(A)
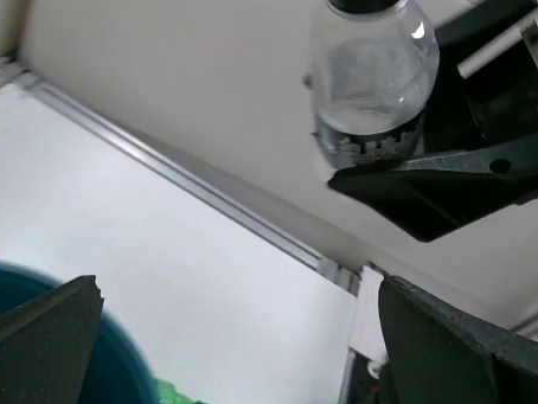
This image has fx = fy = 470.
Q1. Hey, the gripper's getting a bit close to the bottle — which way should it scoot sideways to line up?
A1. right

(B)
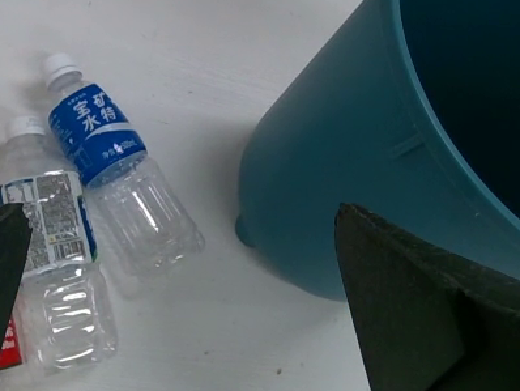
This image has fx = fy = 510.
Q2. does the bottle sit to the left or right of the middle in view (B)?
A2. left

